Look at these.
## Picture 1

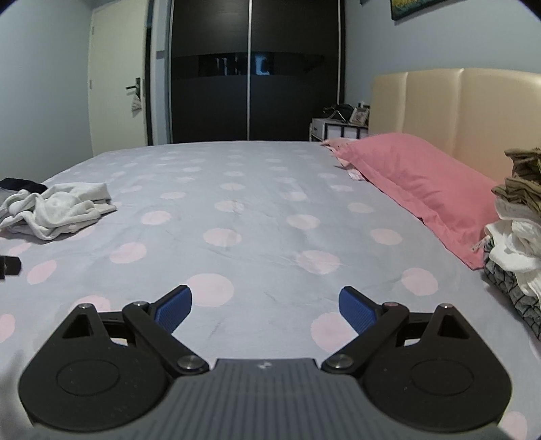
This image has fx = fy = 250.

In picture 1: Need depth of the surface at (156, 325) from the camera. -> 2.9 inches
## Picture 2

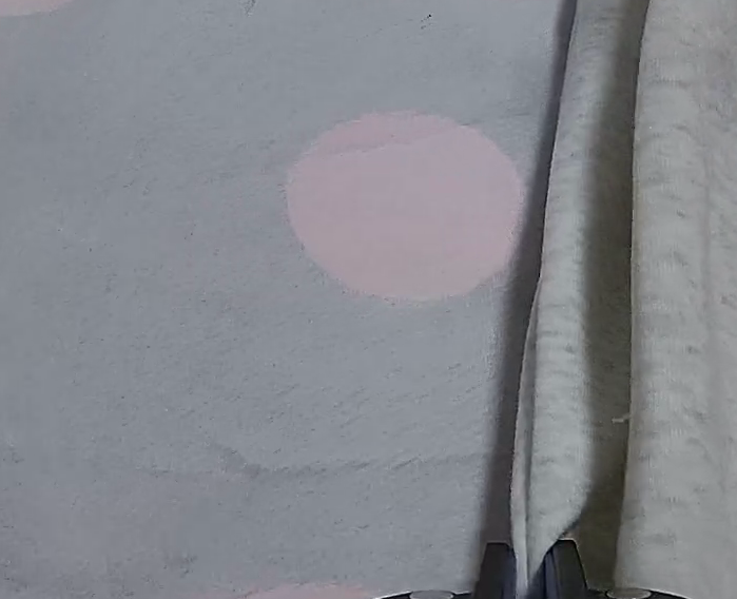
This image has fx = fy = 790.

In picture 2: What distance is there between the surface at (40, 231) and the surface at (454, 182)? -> 4.9 inches
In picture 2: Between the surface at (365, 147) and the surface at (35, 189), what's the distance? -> 4.0 inches
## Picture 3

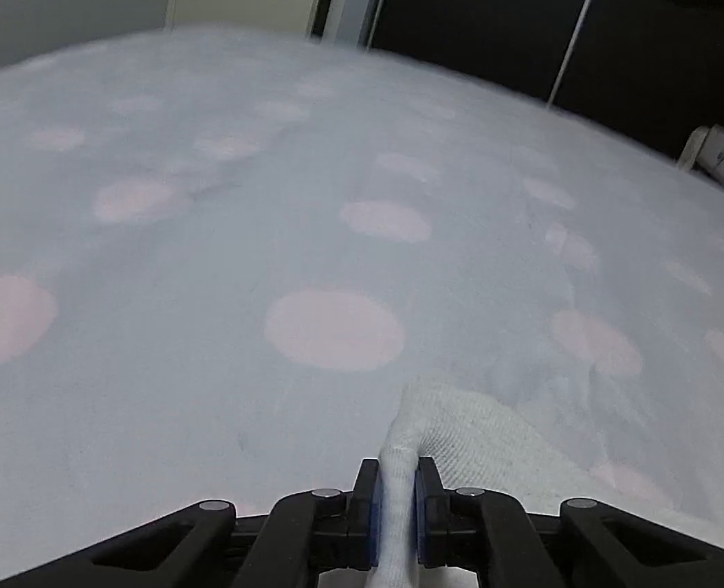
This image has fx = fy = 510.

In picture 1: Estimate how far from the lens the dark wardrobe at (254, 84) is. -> 84.6 inches
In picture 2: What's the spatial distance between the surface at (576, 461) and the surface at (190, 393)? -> 3.7 inches
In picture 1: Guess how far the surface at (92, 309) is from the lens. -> 2.9 inches
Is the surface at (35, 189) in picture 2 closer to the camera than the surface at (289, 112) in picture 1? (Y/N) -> Y
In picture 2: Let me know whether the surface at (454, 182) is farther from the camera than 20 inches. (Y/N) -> N
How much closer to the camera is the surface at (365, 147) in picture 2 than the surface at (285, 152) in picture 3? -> 8.5 inches
